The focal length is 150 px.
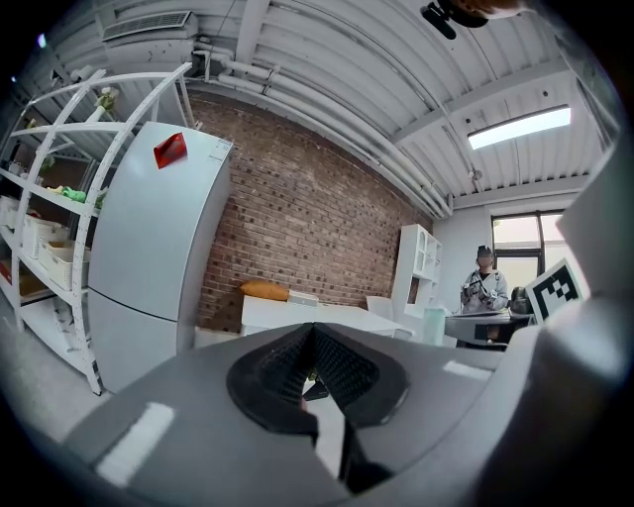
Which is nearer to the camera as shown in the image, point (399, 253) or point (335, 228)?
point (335, 228)

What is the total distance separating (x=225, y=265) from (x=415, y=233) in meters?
2.252

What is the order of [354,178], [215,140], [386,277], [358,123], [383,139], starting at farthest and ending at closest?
[386,277]
[354,178]
[383,139]
[358,123]
[215,140]

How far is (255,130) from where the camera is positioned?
3.889ft

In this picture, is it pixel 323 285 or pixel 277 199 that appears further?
pixel 323 285

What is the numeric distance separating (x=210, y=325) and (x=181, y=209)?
0.996 m

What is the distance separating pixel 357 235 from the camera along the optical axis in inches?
67.26

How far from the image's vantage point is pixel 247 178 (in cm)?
116.9

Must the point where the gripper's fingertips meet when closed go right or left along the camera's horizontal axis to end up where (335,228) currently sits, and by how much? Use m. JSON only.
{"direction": "right", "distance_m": 0.203}

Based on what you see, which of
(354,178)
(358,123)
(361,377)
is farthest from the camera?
(354,178)

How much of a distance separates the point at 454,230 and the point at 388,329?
272.6 cm

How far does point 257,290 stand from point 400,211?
7.592ft

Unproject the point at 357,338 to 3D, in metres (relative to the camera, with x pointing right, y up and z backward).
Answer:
(0.026, -0.053, -0.083)

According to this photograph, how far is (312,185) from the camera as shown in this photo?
4.779ft

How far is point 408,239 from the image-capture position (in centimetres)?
191.1

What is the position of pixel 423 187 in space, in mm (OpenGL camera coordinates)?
(1735, 1038, -2000)

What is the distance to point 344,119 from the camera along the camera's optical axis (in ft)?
4.254

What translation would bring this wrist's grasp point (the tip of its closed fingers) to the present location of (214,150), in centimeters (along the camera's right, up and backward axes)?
(-46.9, 52.2, -42.2)

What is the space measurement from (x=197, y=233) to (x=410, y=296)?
2.771 meters

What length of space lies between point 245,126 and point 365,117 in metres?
1.433

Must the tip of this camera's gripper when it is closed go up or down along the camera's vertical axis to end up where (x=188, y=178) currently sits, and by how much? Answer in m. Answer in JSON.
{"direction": "up", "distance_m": 0.368}

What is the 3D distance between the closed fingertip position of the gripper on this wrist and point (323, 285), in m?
1.416

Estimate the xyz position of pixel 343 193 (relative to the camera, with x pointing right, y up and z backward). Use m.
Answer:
(0.318, 0.670, -1.633)

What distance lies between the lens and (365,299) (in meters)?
1.764

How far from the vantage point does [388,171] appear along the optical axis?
5.978ft

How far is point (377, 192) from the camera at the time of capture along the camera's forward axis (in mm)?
1924

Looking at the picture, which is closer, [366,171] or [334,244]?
[334,244]
